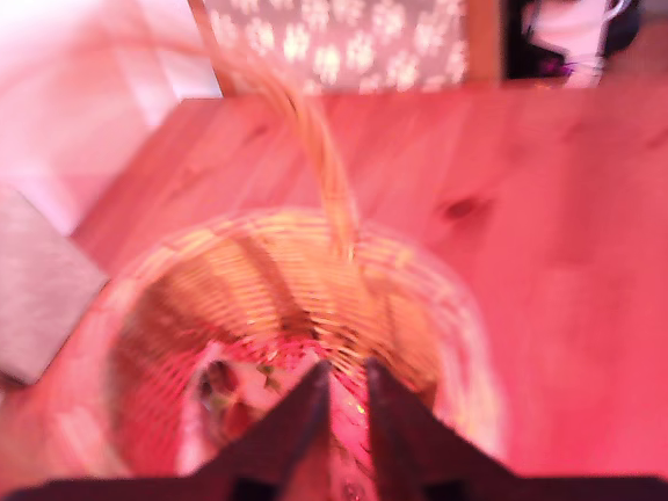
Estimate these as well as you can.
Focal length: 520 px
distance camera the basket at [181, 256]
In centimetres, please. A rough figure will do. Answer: It's 33 cm away.
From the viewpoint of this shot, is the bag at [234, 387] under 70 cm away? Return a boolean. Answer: True
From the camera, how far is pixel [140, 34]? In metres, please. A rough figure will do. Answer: Maybe 0.61 m.
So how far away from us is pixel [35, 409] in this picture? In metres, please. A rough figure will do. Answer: Approximately 0.44 m.
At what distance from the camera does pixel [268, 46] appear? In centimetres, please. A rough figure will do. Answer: Roughly 60 cm.
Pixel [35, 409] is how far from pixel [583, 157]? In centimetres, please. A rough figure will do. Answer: That's roughly 50 cm.
